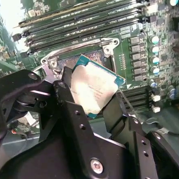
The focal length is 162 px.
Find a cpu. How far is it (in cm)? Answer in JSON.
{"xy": [94, 90], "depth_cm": 13.9}
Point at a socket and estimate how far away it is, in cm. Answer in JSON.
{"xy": [92, 53], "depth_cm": 20.4}
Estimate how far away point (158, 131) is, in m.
0.217
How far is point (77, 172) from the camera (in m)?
0.061
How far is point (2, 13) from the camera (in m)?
0.183
